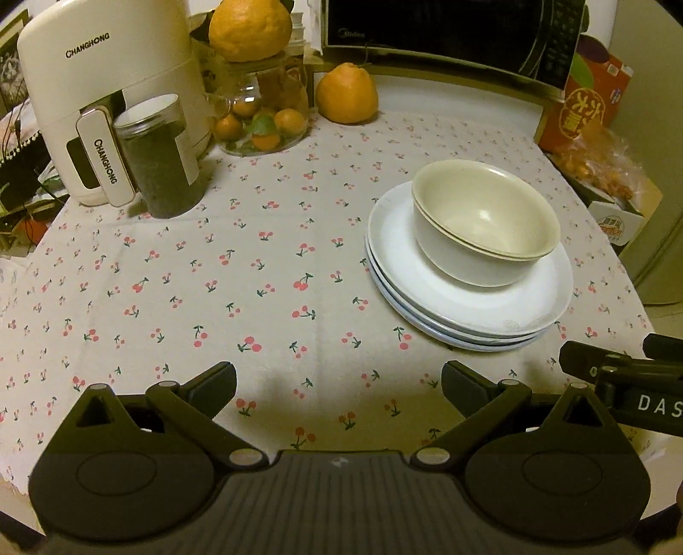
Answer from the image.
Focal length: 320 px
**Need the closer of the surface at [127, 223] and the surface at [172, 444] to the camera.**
surface at [172, 444]

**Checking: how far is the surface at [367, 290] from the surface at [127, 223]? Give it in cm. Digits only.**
25.3

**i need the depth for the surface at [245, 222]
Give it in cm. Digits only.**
26.6

